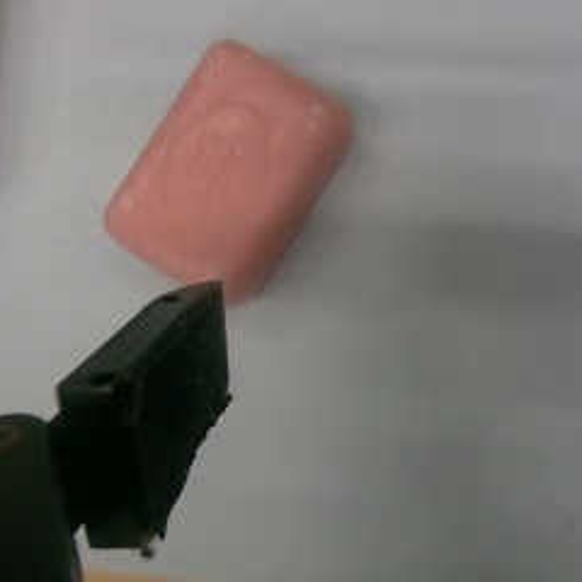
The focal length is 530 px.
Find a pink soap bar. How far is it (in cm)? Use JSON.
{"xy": [243, 151], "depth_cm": 16.5}
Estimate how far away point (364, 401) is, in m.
0.187
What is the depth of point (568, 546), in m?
0.178
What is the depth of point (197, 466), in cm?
19.1
